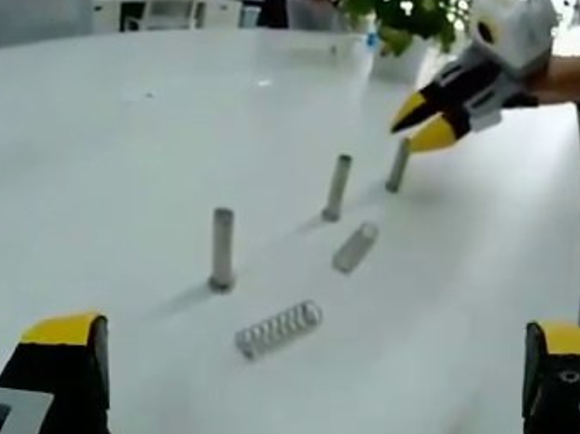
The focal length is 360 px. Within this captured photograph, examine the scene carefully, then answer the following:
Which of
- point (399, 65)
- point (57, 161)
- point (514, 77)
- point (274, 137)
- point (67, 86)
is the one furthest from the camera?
point (399, 65)

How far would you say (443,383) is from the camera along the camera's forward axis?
0.185 m

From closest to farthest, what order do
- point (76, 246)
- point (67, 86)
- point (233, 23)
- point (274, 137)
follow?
1. point (76, 246)
2. point (274, 137)
3. point (67, 86)
4. point (233, 23)

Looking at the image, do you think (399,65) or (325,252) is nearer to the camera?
(325,252)

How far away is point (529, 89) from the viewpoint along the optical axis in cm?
27.1

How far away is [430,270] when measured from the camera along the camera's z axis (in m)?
0.269

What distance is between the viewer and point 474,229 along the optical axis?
324mm

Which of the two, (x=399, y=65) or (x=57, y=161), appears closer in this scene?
(x=57, y=161)

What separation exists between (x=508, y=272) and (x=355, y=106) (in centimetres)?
41.1

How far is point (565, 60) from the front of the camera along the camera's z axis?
25.8 centimetres

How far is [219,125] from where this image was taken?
0.442 meters

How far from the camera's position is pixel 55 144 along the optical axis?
1.107ft

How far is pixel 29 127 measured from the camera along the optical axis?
14.04 inches

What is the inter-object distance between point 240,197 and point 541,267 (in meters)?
0.288

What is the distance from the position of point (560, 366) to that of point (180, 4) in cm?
304.1

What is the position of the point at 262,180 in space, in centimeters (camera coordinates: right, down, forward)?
(-2.6, -3.5, 34.7)

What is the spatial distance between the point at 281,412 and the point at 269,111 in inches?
16.63

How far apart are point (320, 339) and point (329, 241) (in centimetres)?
9.6

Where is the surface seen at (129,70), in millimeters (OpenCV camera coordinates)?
(-307, -258, 590)

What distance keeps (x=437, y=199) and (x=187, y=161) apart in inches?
10.36

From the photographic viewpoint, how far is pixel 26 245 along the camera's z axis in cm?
21.8

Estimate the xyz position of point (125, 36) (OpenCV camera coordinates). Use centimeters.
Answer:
(-48.8, -49.2, 87.3)

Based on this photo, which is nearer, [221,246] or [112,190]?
[221,246]
